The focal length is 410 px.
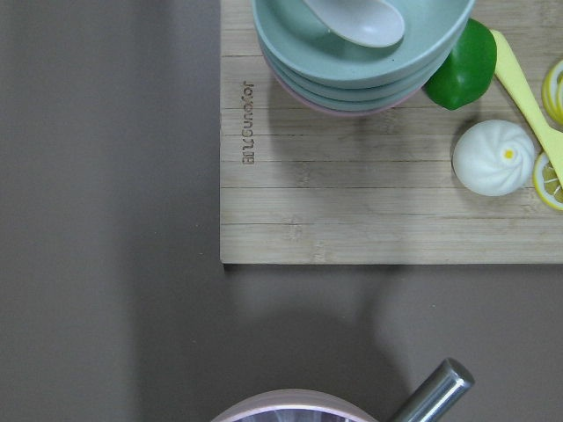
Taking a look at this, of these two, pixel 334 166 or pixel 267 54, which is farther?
pixel 334 166

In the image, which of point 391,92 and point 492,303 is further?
point 492,303

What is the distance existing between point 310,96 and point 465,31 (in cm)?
13.0

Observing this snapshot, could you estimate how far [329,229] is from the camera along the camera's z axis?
0.345 m

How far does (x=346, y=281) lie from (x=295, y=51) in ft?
0.631

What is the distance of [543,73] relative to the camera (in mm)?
341

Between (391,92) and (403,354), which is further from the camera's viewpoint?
(403,354)

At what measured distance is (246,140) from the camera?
1.140ft

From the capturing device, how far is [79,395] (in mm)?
357

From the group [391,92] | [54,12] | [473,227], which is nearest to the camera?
[391,92]

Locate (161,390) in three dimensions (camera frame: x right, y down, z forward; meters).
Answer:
(-0.105, 0.159, 0.355)

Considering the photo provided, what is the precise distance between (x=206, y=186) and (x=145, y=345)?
14.9cm

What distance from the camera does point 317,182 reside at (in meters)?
0.345

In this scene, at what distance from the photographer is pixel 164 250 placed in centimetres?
35.7

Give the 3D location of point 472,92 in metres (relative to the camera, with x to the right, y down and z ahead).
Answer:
(0.143, -0.087, 0.303)

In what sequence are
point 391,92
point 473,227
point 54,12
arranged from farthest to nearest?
point 54,12
point 473,227
point 391,92

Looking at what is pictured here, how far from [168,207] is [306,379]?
0.633 feet

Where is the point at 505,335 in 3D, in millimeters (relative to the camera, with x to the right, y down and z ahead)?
(192, 108, 348)

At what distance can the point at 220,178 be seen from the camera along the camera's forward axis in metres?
0.348

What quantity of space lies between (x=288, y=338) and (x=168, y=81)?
25.0cm

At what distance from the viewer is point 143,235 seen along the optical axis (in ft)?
1.175

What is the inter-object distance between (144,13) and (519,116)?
0.338 meters

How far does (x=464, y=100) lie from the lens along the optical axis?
30.8cm
